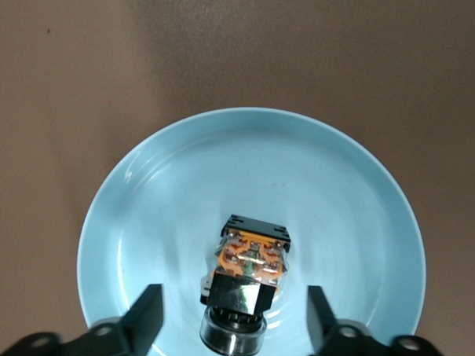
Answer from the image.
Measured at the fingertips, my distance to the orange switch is 32 mm.
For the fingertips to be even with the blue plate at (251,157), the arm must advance 5 mm.
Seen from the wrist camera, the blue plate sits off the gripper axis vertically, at 80 mm up.
